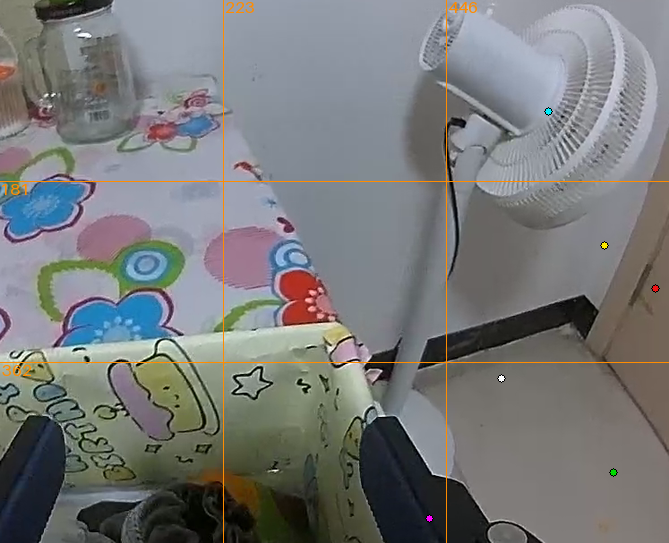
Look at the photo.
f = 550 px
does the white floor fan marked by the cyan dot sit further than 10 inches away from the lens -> yes
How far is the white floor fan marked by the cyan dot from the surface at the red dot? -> Between the white floor fan marked by the cyan dot and the surface at the red dot, the distance is 27.5 inches.
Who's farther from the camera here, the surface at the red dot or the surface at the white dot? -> From the camera's viewpoint, the farther of the surface at the red dot and the surface at the white dot is the surface at the white dot.
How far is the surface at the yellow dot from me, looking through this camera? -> Along the camera's viewing axis, the surface at the yellow dot is 44.8 inches out.
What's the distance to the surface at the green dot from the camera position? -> The camera depth at the surface at the green dot is 40.9 inches.
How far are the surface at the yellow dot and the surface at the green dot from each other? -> Taking depth into account, the surface at the yellow dot and the surface at the green dot are 19.2 inches apart.
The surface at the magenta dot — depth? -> The estimated depth of the surface at the magenta dot from the camera is 3.3 inches.
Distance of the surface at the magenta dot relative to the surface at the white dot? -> A string stretched from the surface at the white dot to the surface at the magenta dot would measure 48.2 inches.
